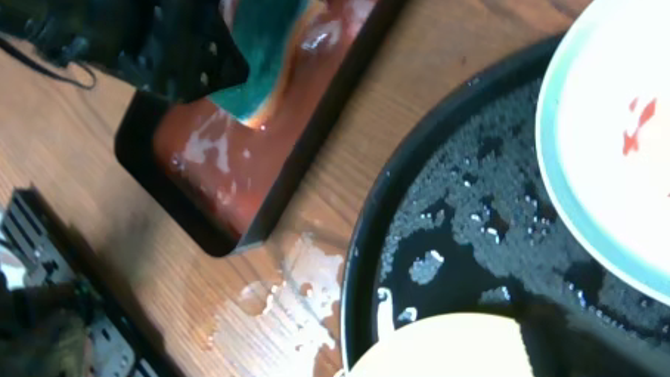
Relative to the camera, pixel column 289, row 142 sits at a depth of 0.391 meters.
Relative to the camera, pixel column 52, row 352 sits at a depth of 0.082 meters.
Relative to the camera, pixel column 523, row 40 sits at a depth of 0.314 meters.
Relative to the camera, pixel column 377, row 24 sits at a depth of 0.347 meters.
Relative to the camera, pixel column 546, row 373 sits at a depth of 0.094 meters.
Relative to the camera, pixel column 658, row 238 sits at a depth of 0.265 meters.
